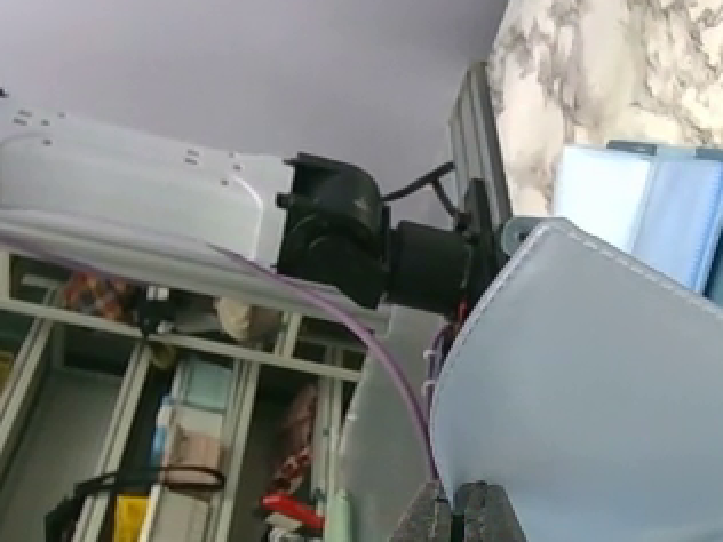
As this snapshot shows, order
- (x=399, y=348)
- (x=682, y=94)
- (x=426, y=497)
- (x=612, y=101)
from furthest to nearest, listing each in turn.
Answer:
1. (x=399, y=348)
2. (x=612, y=101)
3. (x=682, y=94)
4. (x=426, y=497)

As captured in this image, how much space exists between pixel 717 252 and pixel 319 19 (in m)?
0.624

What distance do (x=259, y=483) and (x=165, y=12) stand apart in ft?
7.420

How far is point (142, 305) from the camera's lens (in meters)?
2.899

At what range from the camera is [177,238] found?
25.41 inches

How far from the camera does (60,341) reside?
3.040 metres

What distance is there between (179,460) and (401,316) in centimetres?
197.5

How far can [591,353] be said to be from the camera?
0.139 meters

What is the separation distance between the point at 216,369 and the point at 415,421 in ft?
7.770

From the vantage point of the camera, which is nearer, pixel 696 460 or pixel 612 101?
pixel 696 460

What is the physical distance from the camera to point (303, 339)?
10.394 feet

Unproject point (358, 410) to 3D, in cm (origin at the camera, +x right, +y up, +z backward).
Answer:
(-0.4, -17.5, -112.9)

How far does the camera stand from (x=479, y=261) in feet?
2.150

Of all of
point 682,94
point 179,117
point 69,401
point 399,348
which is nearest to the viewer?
point 682,94

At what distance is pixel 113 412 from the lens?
292.7cm

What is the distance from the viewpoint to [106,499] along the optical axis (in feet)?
8.334

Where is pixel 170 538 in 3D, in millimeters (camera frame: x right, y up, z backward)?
(-523, -736, -2498)

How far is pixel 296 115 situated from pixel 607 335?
0.816 meters

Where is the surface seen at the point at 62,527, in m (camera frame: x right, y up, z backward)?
(-0.813, -0.705, -2.535)

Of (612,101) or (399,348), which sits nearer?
(612,101)

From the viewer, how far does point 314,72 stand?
0.905 metres

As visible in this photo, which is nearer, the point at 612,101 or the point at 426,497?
the point at 426,497
